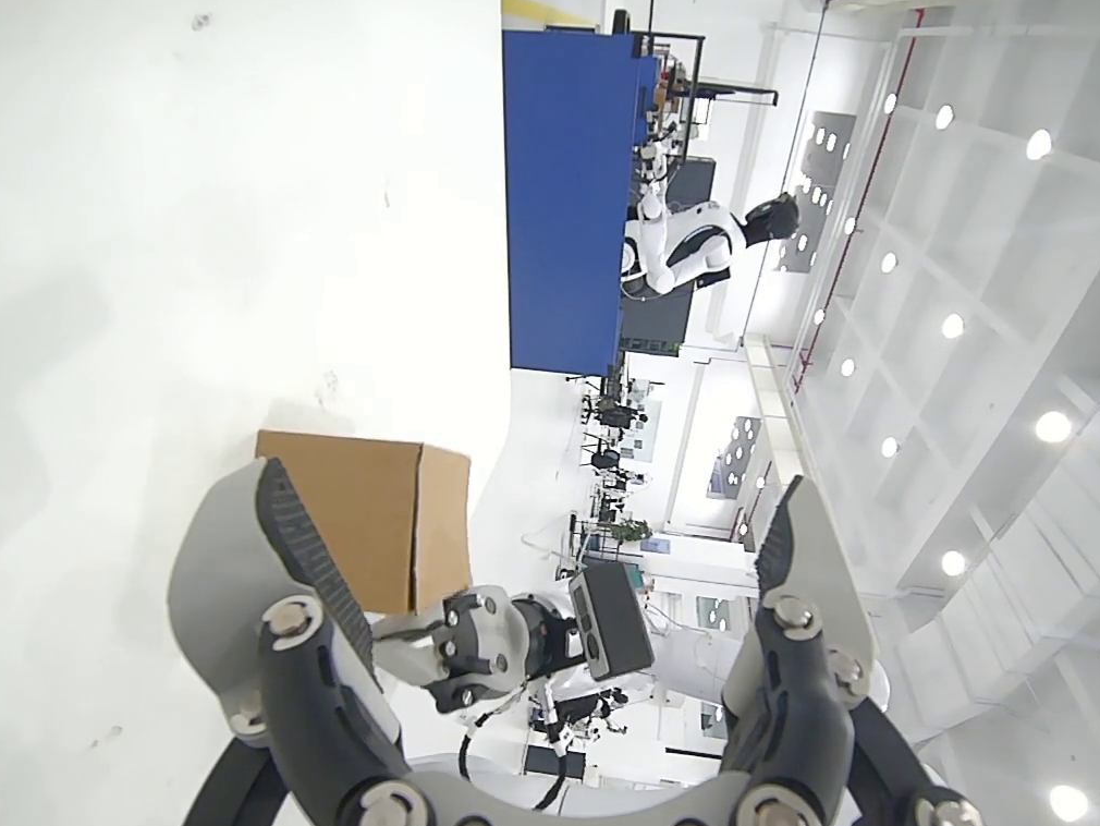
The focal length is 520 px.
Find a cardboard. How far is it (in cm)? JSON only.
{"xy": [388, 509], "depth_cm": 23.8}
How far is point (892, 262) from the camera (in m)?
6.57
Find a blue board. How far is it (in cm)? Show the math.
Position in the image: (572, 89)
Edges: (578, 32), (578, 374)
Span in pixels = 374 - 32 = 342 px
Real span ≈ 61.1 cm
Depth = focal length · real span / span in pixels = 520 · 61.1 / 342 = 92.9 cm
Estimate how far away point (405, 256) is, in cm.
37.0
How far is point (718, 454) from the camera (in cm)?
745.7
